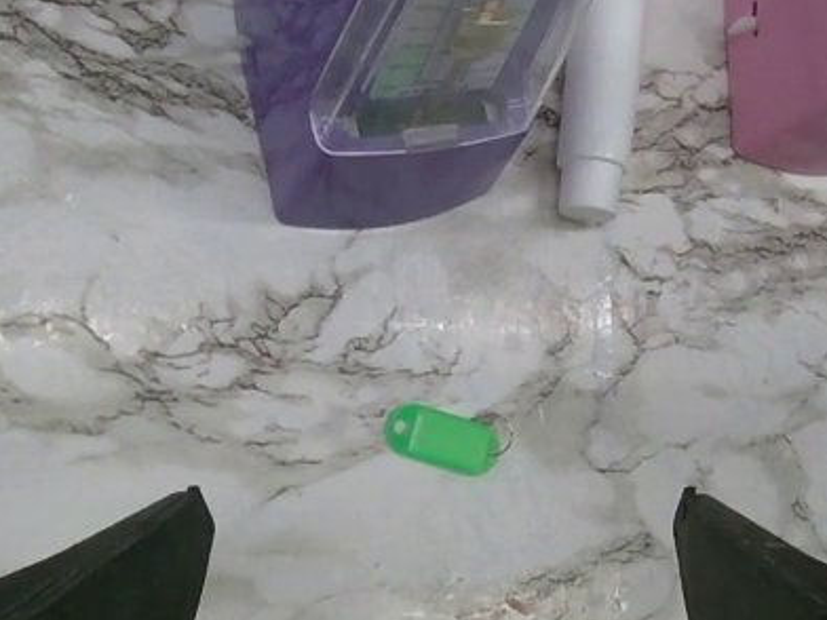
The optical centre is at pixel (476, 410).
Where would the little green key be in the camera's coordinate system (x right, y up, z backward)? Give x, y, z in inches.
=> (-0.3, -0.5, -13.5)
